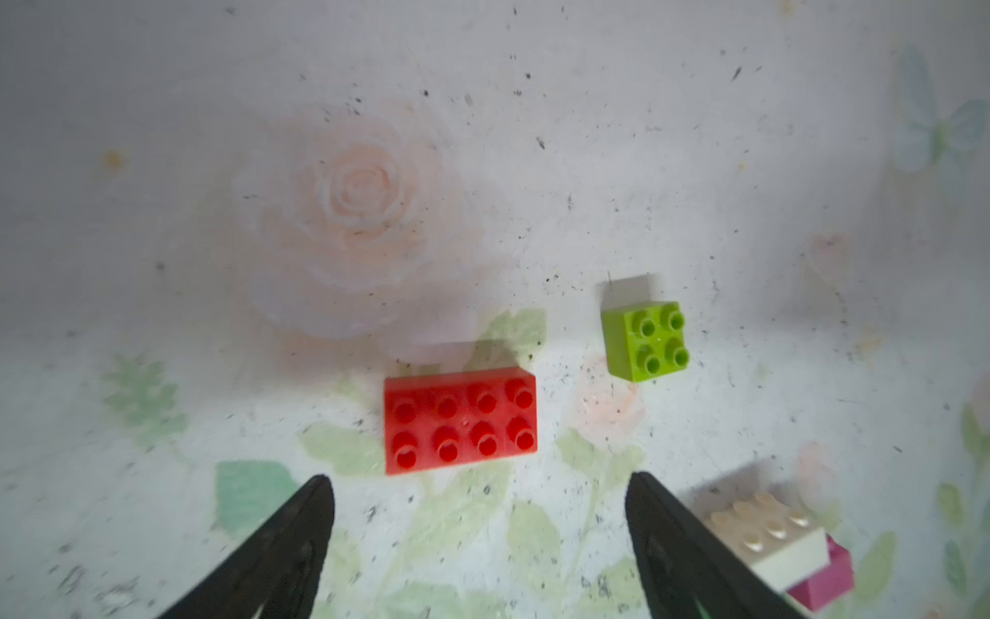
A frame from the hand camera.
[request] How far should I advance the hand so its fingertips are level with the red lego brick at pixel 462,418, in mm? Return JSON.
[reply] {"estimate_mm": 45}
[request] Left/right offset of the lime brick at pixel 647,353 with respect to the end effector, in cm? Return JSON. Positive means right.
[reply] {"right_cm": 7.7}
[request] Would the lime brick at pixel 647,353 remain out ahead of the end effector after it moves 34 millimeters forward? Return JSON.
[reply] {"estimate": true}
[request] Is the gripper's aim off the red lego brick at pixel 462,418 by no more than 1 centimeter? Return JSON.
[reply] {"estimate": false}
